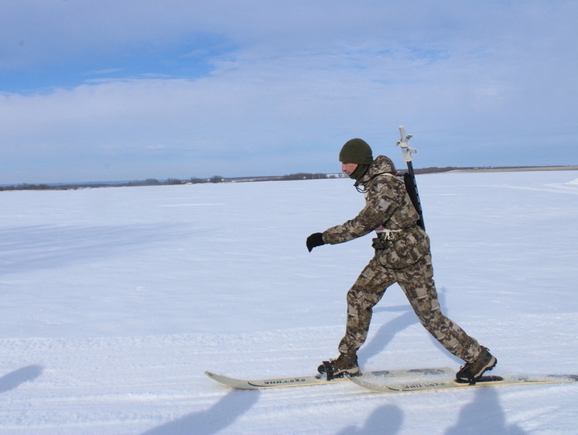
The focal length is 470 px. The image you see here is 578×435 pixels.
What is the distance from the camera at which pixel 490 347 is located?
353 centimetres

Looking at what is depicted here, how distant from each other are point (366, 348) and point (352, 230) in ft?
4.60

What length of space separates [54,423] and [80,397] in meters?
0.30

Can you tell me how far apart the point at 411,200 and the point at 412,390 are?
3.76ft

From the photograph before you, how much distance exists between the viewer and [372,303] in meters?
2.92

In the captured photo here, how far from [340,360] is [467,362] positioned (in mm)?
779

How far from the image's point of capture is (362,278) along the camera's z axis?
9.56 ft

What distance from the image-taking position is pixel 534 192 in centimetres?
2258

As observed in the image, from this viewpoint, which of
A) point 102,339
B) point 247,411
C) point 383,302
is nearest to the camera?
point 247,411

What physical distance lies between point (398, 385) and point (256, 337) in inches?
53.6

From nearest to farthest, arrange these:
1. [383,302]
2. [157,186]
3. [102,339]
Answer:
1. [102,339]
2. [383,302]
3. [157,186]

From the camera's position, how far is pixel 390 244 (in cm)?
272

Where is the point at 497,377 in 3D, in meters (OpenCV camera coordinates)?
(1.29, 0.99, 2.90)

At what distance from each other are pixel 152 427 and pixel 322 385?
1054 mm

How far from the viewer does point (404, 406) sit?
105 inches

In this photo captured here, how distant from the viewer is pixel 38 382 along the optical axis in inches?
118

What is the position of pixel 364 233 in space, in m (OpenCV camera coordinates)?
(0.42, 0.09, 2.64)

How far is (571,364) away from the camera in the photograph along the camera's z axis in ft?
10.4

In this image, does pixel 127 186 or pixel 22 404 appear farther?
pixel 127 186

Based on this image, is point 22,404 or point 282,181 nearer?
point 22,404

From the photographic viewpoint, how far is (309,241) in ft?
8.91

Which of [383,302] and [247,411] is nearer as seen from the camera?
[247,411]

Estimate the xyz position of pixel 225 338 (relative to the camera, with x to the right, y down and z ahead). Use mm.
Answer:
(-521, 994, 3848)
